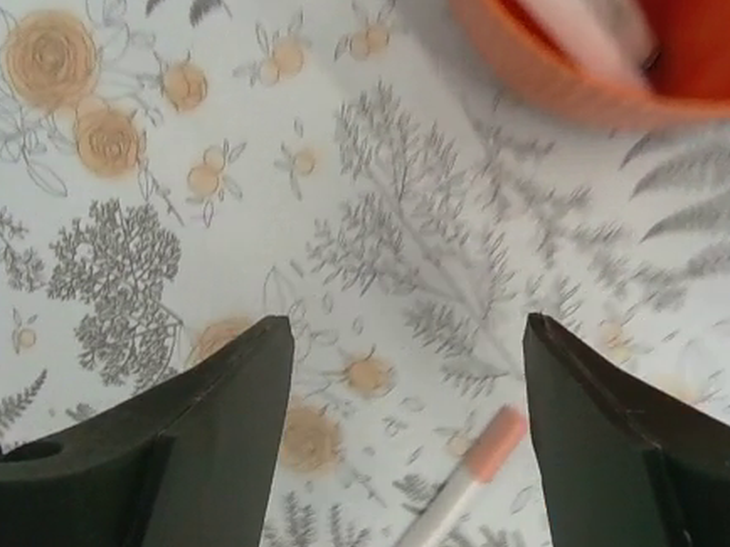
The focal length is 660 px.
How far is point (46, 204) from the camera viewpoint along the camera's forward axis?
0.28 metres

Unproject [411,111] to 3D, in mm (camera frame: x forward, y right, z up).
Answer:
(261, 19, 64)

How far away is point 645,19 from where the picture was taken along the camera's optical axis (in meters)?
0.20

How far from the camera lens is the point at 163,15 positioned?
0.879 ft

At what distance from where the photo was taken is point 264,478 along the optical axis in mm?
127

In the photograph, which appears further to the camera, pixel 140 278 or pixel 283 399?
pixel 140 278

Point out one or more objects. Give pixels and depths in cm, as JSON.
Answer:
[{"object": "tray", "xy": [547, 54], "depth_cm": 16.0}, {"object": "orange-capped pen", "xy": [428, 536], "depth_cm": 28.0}]

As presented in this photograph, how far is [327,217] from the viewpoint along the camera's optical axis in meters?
0.27

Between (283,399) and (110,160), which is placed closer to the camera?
(283,399)

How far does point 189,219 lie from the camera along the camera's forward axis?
27.7 cm

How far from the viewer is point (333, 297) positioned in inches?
10.77

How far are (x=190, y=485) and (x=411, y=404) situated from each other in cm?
19.5

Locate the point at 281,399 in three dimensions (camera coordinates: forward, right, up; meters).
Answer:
(0.141, -0.017, -0.026)

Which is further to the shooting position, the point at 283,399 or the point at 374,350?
the point at 374,350

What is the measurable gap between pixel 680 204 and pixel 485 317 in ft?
0.29

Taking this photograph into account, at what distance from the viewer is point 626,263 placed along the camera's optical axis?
25.8 centimetres

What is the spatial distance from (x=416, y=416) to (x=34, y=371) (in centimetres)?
16.4

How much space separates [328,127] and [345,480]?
147 mm
